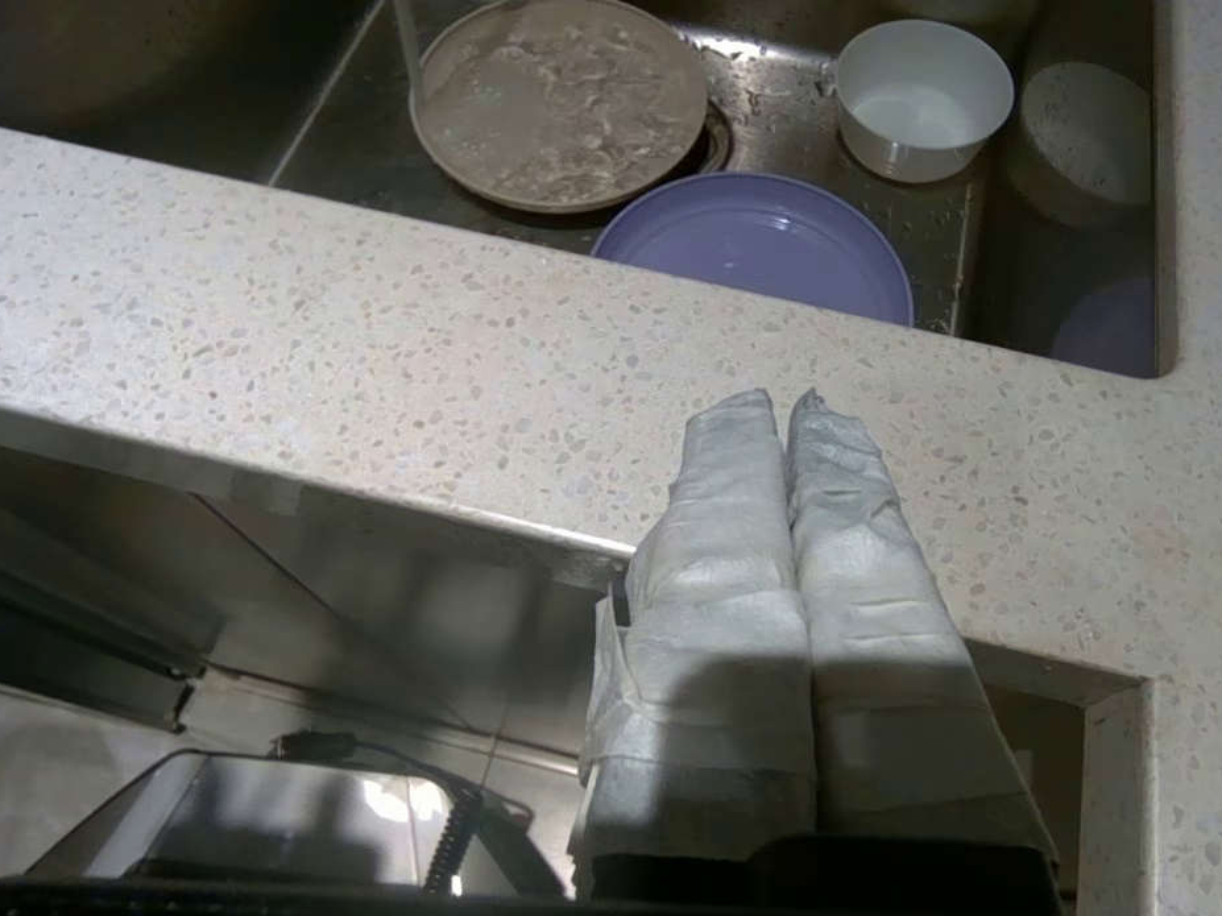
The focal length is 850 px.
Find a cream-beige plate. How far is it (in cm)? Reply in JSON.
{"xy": [560, 103], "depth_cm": 58.9}
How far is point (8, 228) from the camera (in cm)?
27.4
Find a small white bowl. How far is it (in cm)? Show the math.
Pixel: (922, 96)
Edge pixels: (836, 102), (1013, 102)
Span in pixels = 1013 - 836 = 177 px
Real span ≈ 11.8 cm
Depth = focal length × real span / span in pixels = 850 × 11.8 / 177 = 56.7 cm
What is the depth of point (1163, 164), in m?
0.32
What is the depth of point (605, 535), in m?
0.24
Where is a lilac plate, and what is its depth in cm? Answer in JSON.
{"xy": [758, 247], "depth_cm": 55.0}
